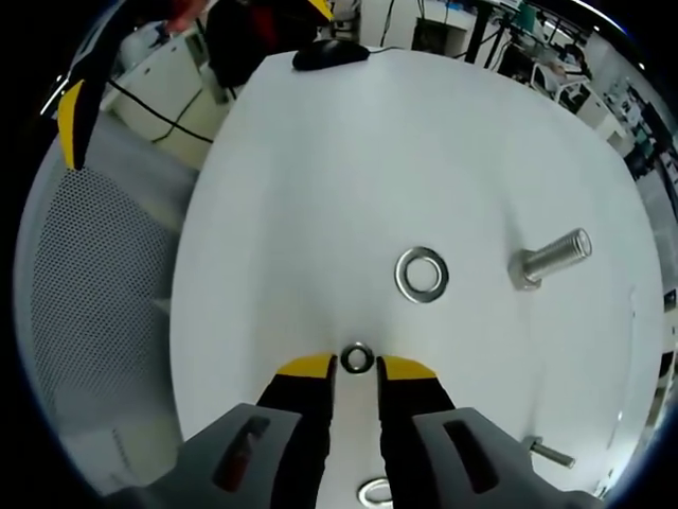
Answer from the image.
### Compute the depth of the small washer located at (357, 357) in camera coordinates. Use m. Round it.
0.12

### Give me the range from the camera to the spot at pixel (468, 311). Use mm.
128

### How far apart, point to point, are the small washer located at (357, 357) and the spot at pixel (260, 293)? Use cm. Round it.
7

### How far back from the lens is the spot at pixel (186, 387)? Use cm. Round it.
11

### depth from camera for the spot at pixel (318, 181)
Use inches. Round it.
6

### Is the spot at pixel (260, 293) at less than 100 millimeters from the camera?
Nope.

